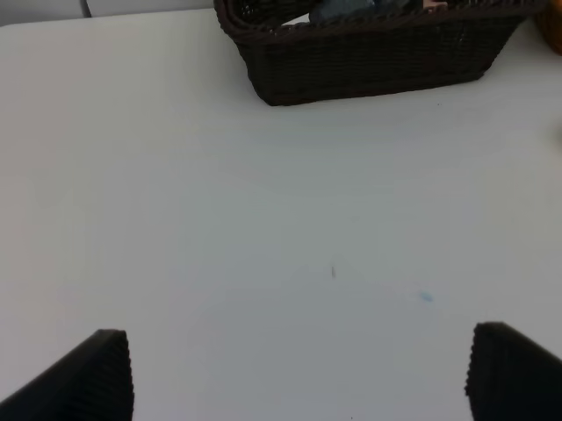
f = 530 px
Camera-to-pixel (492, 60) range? 48.0 centimetres.
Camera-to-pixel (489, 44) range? 45.3 centimetres.
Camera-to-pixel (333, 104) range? 50.8 centimetres.
